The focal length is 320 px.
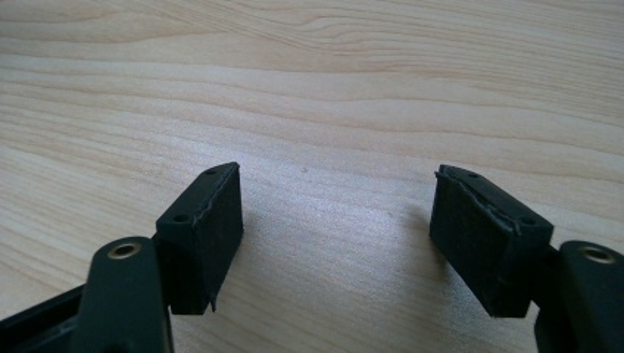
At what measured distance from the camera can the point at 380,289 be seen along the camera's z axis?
10.1 cm

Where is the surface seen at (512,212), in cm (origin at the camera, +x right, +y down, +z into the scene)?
(4.3, 0.8, 6.8)

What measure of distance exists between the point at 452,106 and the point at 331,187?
6.6 cm

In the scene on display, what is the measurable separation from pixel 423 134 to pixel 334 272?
66mm

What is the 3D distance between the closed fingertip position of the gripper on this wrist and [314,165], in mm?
16

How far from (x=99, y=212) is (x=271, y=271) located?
6.5 centimetres

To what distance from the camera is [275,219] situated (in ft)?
0.365

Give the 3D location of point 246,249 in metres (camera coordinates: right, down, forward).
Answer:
(-0.022, 0.024, 0.107)

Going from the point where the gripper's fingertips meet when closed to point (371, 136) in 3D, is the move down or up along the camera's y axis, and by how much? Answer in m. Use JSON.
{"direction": "up", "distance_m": 0.023}

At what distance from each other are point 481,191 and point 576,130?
0.300ft

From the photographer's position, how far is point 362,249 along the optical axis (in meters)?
0.107

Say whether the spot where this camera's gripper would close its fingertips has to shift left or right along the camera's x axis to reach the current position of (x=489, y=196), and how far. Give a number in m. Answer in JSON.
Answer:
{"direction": "right", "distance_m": 0.033}

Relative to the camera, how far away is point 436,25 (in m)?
0.161

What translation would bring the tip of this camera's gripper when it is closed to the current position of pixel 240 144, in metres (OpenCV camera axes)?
(-0.037, -0.019, 0.013)

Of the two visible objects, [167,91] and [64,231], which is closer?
[64,231]

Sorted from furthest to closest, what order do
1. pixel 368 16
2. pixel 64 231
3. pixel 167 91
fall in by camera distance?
pixel 368 16 > pixel 167 91 > pixel 64 231

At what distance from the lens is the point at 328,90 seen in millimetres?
139

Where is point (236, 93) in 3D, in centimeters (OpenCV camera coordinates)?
(-3.2, -3.6, 13.8)

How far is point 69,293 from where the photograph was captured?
61 millimetres

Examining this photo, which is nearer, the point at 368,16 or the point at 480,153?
the point at 480,153

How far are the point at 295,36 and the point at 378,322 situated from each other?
13.0cm

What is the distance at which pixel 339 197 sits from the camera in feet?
0.379

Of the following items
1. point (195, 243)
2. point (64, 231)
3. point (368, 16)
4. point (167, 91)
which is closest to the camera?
point (195, 243)

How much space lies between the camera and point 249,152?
0.407ft

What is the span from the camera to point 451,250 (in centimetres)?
8.5

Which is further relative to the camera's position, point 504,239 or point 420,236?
point 420,236
